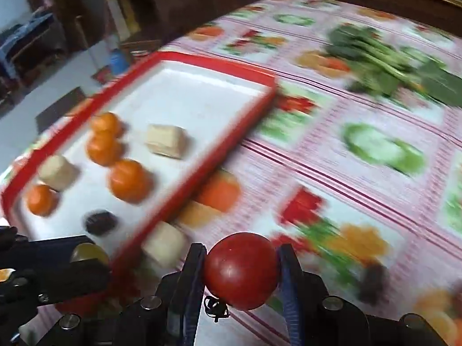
In a mirror-image copy of this photo, is the red tomato at pixel x=241, y=264 to the right or left of the beige chunk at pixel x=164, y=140?
(a) right (b) left
(b) left
Would the beige chunk need a longer hook than the red tomato at pixel x=241, y=264 to pull it in to the camera?
(a) yes (b) no
(a) yes
Which object has less sideways clearance from the picture's right border, the red tomato at pixel x=241, y=264 or the beige chunk?
(a) the beige chunk (b) the red tomato
(b) the red tomato
Which is nearer to bumping into the bottom border of the picture: the red tomato at pixel x=241, y=264 or the beige chunk?
(a) the beige chunk (b) the red tomato
(b) the red tomato
Which of the beige chunk or the red tomato at pixel x=241, y=264 would a ball rolled straight from the camera at constant speed hit first, if aimed at each in turn?
(a) the beige chunk (b) the red tomato
(b) the red tomato
